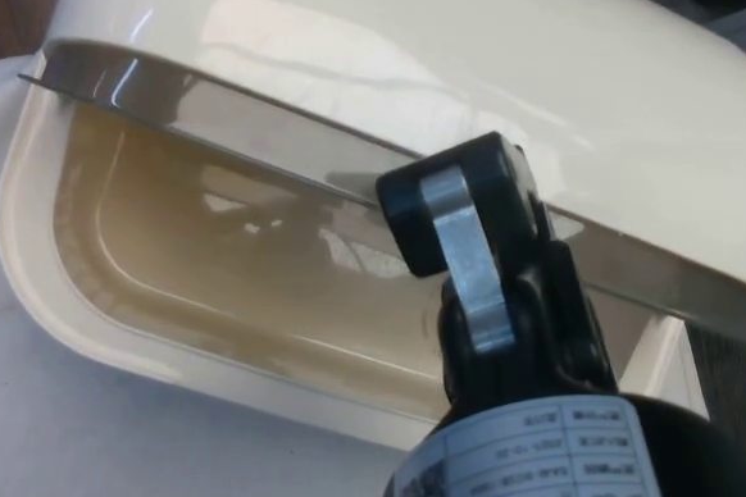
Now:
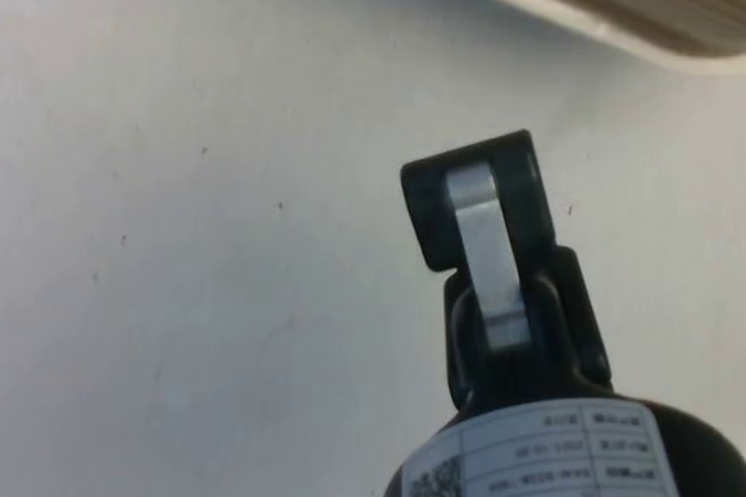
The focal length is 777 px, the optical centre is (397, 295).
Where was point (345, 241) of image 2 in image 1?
out of view
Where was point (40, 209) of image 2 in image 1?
out of view
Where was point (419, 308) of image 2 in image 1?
out of view
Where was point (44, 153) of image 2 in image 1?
out of view
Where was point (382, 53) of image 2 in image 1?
[280, 461]
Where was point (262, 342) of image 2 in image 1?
out of view
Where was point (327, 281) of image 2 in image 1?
out of view
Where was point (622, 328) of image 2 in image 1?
out of view
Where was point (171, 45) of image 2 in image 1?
[88, 476]
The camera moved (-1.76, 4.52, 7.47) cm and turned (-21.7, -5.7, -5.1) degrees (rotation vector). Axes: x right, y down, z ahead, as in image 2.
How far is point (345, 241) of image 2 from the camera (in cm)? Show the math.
Same point in image 1: out of view, so can't triangulate
Depth ~ 50.9 cm
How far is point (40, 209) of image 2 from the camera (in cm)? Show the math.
Same point in image 1: out of view, so can't triangulate
Depth ~ 47.8 cm
